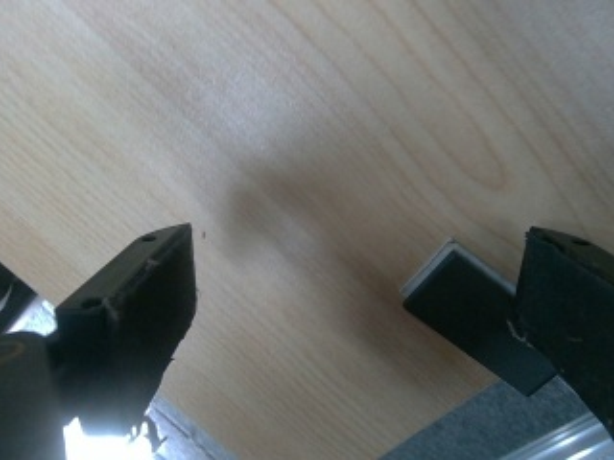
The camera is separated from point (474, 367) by 11.9 cm.
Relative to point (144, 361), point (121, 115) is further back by 3.7 cm.
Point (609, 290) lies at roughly 6.7 cm from the camera.
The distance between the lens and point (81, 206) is 12.2 cm.
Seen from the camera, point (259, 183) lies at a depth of 11.1 cm.
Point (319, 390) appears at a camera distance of 13.0 cm.
